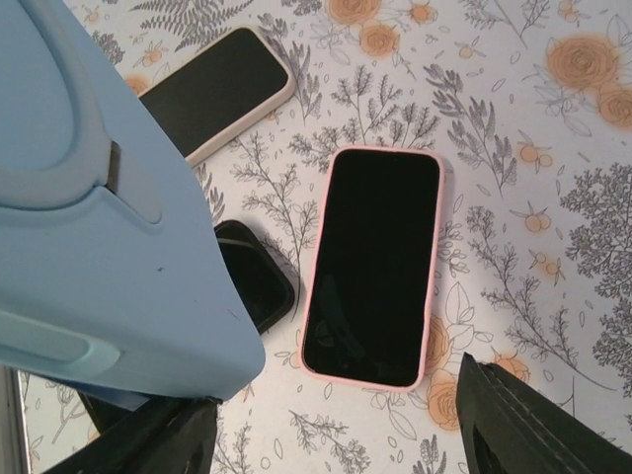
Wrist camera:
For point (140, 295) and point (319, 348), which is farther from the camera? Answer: point (319, 348)
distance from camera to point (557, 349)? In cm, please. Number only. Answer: 23.7
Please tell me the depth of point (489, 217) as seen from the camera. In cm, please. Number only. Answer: 26.5
